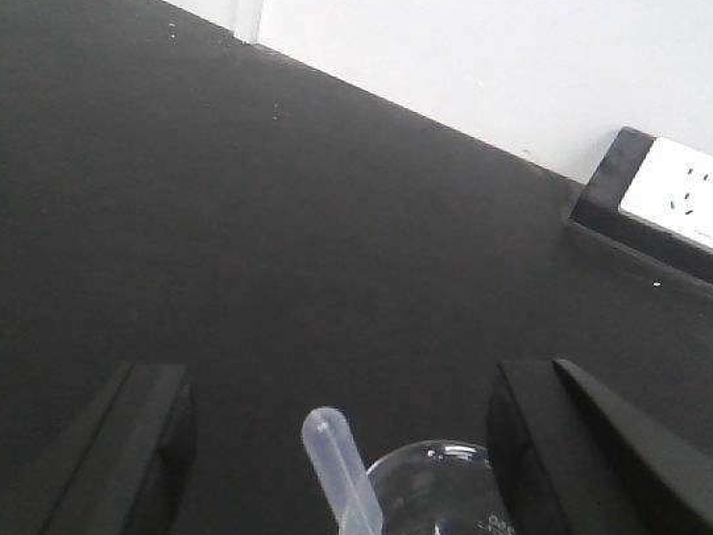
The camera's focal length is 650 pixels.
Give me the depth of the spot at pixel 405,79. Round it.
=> The distance between the lens and the spot at pixel 405,79 is 70 cm.
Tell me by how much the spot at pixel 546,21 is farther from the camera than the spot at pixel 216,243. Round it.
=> How much farther the spot at pixel 546,21 is than the spot at pixel 216,243 from the camera: 17 cm.
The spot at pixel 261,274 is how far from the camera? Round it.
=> Measured from the camera, the spot at pixel 261,274 is 42 cm away.
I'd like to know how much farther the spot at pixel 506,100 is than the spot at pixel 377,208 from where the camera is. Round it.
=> How much farther the spot at pixel 506,100 is than the spot at pixel 377,208 from the camera: 13 cm.
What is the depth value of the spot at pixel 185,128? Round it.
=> Along the camera's viewing axis, the spot at pixel 185,128 is 55 cm out.
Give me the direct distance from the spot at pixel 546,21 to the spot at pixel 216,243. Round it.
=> A string stretched from the spot at pixel 546,21 to the spot at pixel 216,243 would measure 38 cm.
